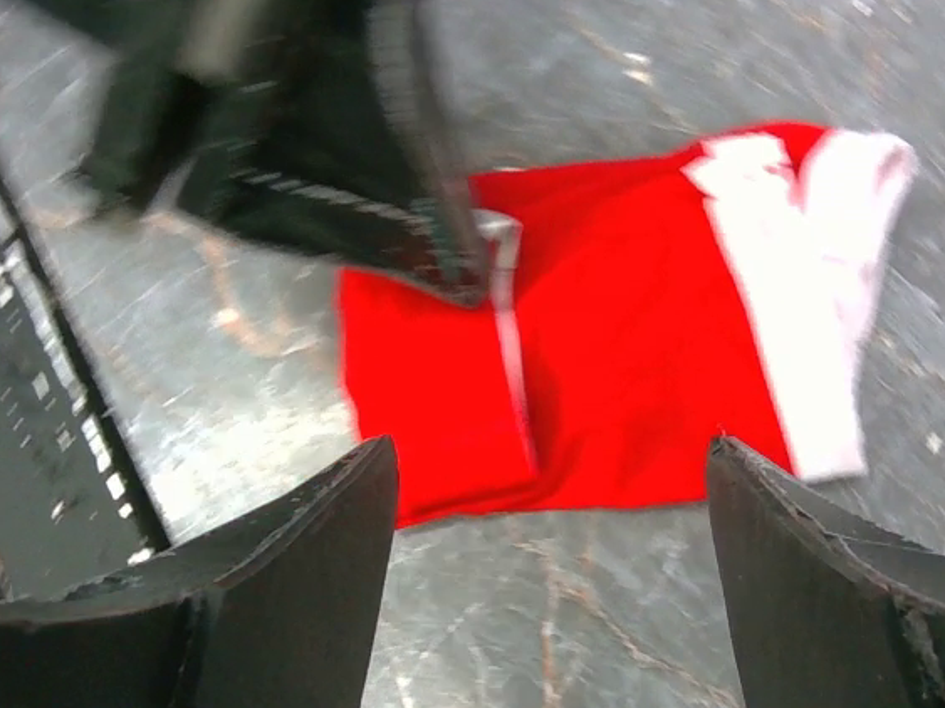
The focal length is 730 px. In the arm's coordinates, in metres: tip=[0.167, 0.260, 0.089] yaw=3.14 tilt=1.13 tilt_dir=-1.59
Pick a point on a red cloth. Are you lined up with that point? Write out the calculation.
Red cloth: pixel (668, 333)
Spot straight below the gripper: (544, 481)
Offset right in the picture ~ 0.035 m
Offset up in the picture ~ 0.042 m
Picture right, in the arm's axes = (cos(yaw), sin(yaw)) = (cos(3.14), sin(3.14)) = (-1.000, 0.002)
Picture up, in the arm's axes = (-sin(yaw), cos(yaw)) = (-0.002, -1.000)
Move = offset right * picture right + offset up * picture up = 0.035 * (-1.000, 0.002) + 0.042 * (-0.002, -1.000) = (-0.035, -0.042) m
Target = tip + move = (0.167, 0.260) + (-0.035, -0.042) = (0.132, 0.218) m
Length of the move = sqrt((-0.035)**2 + (-0.042)**2) = 0.055 m
Lined up (within 0.02 m)? 0.055 >= 0.02, so no
